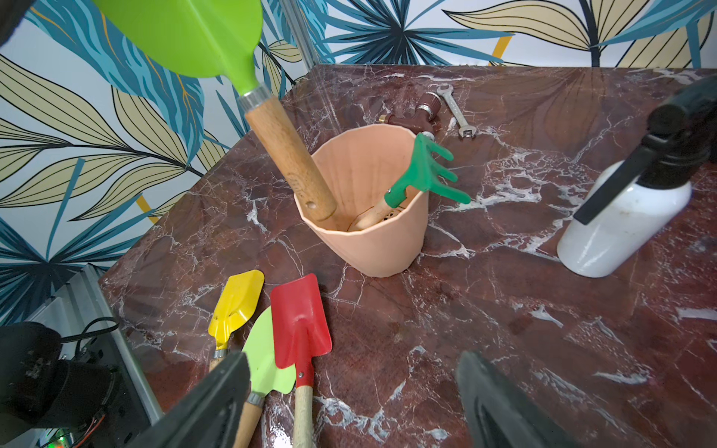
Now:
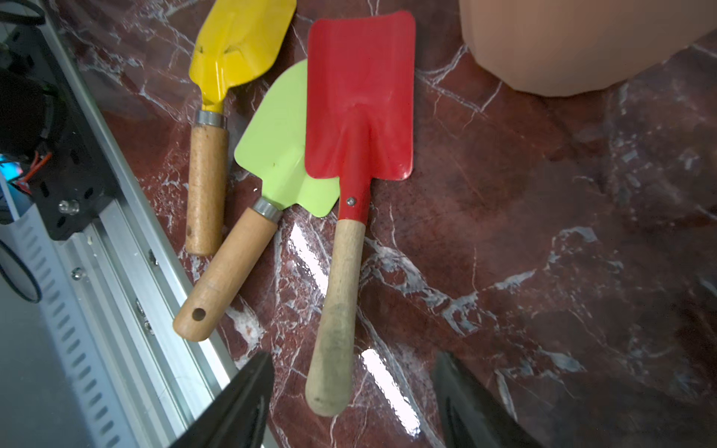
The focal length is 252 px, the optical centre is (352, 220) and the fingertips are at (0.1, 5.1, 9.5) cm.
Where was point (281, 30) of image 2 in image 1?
[257, 294]
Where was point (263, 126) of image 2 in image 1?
[250, 347]
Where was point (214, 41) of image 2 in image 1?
[223, 311]
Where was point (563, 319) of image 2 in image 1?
[428, 405]
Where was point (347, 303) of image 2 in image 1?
[305, 440]
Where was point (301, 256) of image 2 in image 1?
[279, 428]
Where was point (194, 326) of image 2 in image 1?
out of view
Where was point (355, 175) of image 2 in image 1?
[302, 358]
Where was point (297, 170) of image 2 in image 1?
[271, 367]
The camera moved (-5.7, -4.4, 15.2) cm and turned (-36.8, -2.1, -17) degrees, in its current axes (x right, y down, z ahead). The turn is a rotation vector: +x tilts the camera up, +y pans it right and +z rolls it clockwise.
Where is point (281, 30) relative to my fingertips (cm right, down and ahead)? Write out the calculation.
In image 1: (257, 294)
Lens distortion: small, but non-square pixels can throw off triangulation
Depth ~ 17.6 cm
Right of the camera ~ -5.0 cm
Down from the camera ~ -12.4 cm
Offset = (right, down, depth) - fingertips = (-5.0, -12.4, 17.6) - (0.1, 5.1, 9.5) = (-5.1, -17.5, 8.1) cm
If I closed now, would that point be between the fingertips? no
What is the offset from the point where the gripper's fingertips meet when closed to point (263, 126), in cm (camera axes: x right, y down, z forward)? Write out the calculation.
In image 1: (250, 347)
Lens distortion: small, but non-square pixels can throw off triangulation
Depth ~ 16.5 cm
Right of the camera ~ -5.9 cm
Down from the camera ~ -5.8 cm
Offset = (right, down, depth) - fingertips = (-5.9, -5.8, 16.5) - (0.1, 5.1, 9.5) = (-6.0, -10.9, 7.0) cm
If I closed now, would that point be between the fingertips? no
